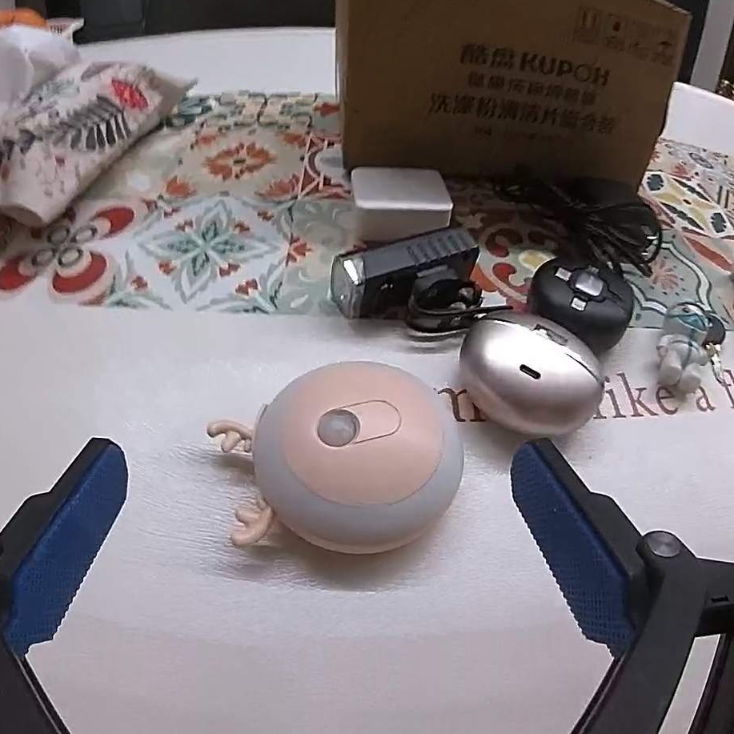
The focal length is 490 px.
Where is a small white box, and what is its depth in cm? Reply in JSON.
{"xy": [397, 203], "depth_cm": 25.5}
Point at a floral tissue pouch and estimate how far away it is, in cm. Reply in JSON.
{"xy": [24, 167], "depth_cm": 24.6}
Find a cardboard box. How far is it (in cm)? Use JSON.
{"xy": [473, 66], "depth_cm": 25.8}
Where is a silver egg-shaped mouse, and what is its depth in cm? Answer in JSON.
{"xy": [526, 370], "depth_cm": 17.0}
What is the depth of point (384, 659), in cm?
12.3
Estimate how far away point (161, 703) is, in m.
0.110
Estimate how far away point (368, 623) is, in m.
0.132
